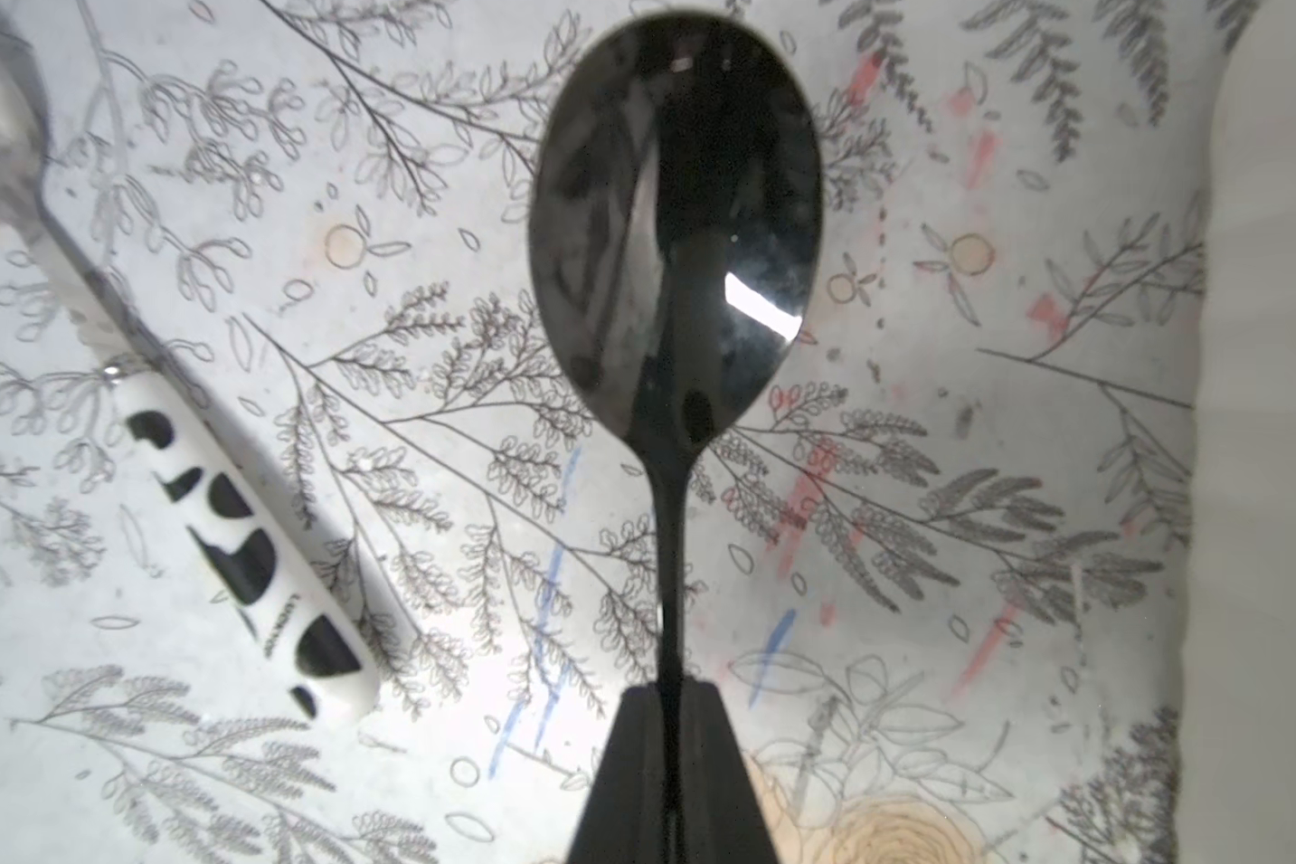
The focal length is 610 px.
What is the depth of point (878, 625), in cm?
12.9
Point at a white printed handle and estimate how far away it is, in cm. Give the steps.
Pixel: (300, 628)
Endpoints: (147, 371), (355, 720)
Apparent span = sqrt((355 - 147)**2 + (720 - 371)**2) = 406 px
True span ~ 8.1 cm
Depth = focal length * true span / apparent span = 610 * 8.1 / 406 = 12.2 cm
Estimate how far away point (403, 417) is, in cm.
13.3
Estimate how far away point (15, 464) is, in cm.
13.7
